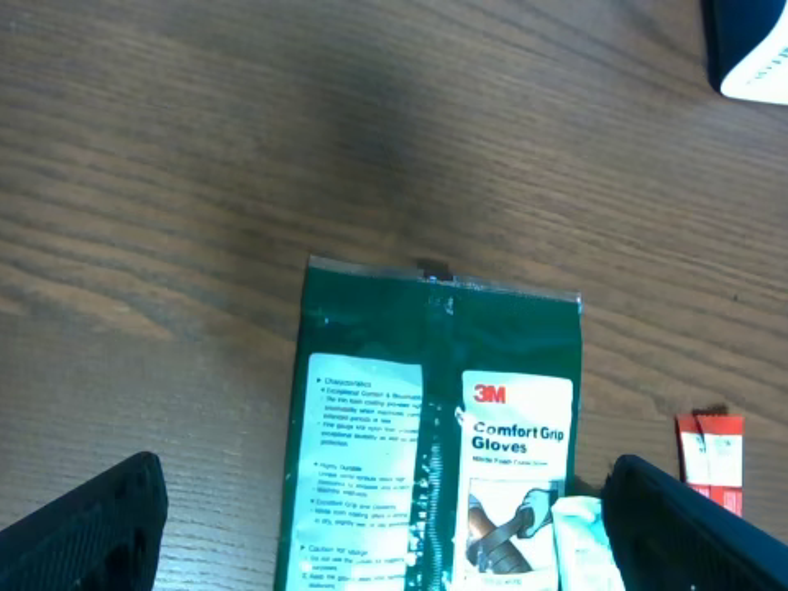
Q: Figure out whether the red packet lies left or right of the hand.
A: left
B: right
A: B: right
Q: Give the along-axis distance from the fingertip plane to the red packet.
A: 9in
B: 6in
C: 2in
D: 4in
A: B: 6in
